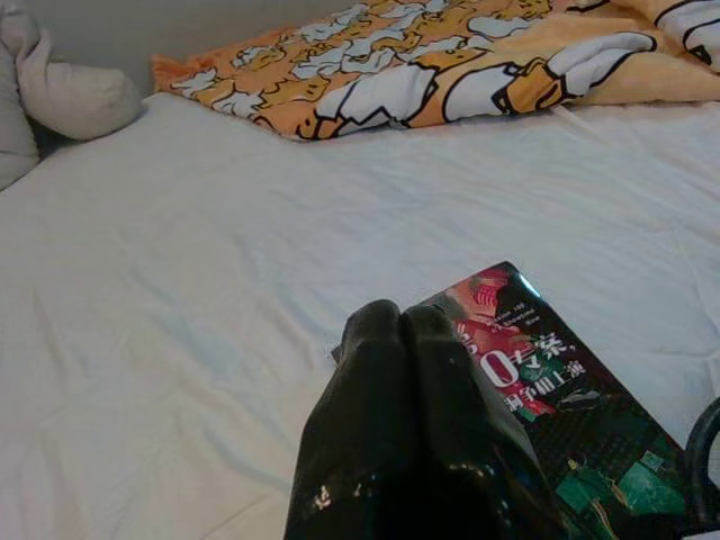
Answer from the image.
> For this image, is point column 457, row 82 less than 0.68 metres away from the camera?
Yes.
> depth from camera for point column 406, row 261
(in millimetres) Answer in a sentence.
Along the camera's viewing axis, point column 406, row 261 is 385 millimetres out.
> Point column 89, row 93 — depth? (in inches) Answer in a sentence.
Seen from the camera, point column 89, row 93 lies at a depth of 34.3 inches.
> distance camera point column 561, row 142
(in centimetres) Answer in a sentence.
The estimated depth of point column 561, row 142 from the camera is 45.8 centimetres.
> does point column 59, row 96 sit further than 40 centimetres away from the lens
Yes.
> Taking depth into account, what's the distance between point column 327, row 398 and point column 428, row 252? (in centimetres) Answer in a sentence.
Point column 428, row 252 lies at a distance from point column 327, row 398 of about 32.3 centimetres.
